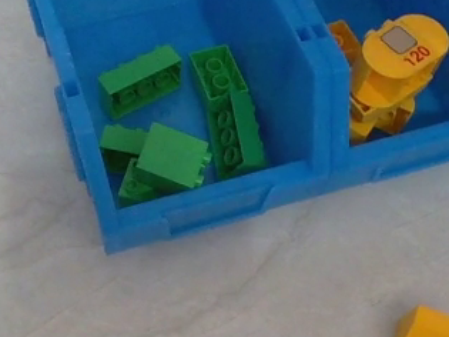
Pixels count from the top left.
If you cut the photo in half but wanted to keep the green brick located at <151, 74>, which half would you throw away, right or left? right
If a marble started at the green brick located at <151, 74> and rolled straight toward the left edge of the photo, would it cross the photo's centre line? no
